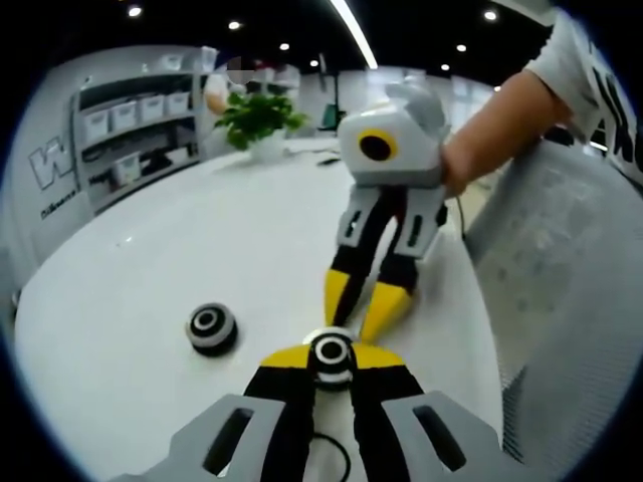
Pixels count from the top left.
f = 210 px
The depth of the spot at [476, 101] is 324.1 centimeters.
The spot at [152, 271] is at a depth of 21.1 centimeters.
Straight-line distance, the spot at [273, 282] to the spot at [152, 271]: 18.1 centimeters.
Relative to the camera, the spot at [273, 282] sits at a depth of 20.2 centimeters.
The camera's distance to the spot at [300, 290] comes out to 19.3 centimeters.
